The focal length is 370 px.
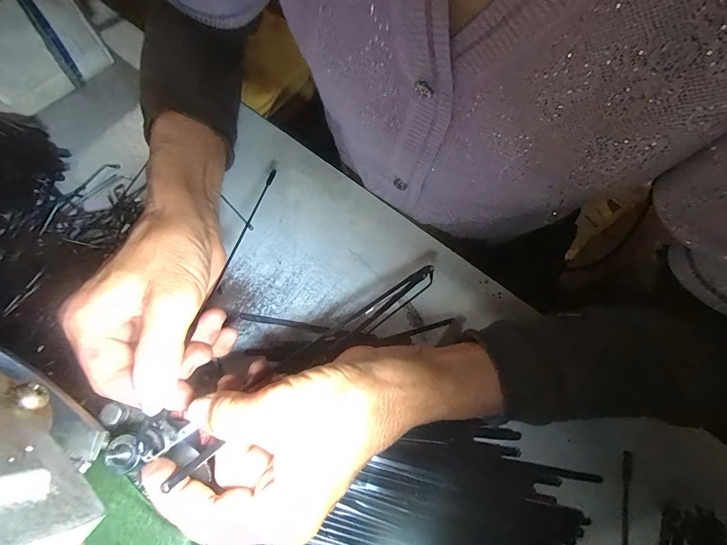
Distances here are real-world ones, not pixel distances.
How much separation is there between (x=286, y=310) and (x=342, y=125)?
137 mm

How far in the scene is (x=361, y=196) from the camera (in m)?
0.30

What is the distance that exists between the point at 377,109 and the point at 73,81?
1.039 feet

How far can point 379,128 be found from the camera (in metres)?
0.23

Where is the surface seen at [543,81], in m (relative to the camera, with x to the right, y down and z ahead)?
(0.082, -0.087, 0.167)

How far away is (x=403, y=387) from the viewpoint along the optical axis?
16.4 centimetres

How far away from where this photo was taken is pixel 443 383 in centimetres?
17.1

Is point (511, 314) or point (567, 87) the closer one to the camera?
point (567, 87)

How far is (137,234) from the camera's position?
194mm

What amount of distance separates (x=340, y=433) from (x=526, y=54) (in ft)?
0.61

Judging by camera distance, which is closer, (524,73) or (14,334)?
(524,73)

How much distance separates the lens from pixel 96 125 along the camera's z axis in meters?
0.34

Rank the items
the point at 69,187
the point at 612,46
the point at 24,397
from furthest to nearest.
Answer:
the point at 69,187 → the point at 612,46 → the point at 24,397

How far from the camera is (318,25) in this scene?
0.640ft

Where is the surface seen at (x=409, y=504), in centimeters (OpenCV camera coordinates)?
(2.7, 13.7, 21.7)

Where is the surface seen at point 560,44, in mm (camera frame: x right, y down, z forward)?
(83, -96, 154)

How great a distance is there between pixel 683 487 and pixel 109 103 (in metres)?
0.54

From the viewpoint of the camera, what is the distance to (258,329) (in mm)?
269

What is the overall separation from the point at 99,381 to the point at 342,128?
0.21 m

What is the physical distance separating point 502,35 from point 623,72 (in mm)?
53

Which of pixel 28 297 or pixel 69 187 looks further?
pixel 69 187

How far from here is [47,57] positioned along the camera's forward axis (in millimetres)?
324

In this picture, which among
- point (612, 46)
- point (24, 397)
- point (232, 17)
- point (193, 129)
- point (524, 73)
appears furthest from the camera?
point (232, 17)
